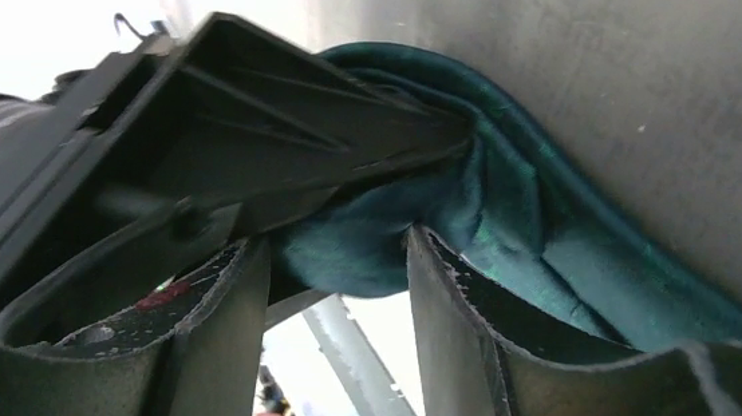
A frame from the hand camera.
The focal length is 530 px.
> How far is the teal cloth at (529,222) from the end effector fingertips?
Distance is 5.2 cm.
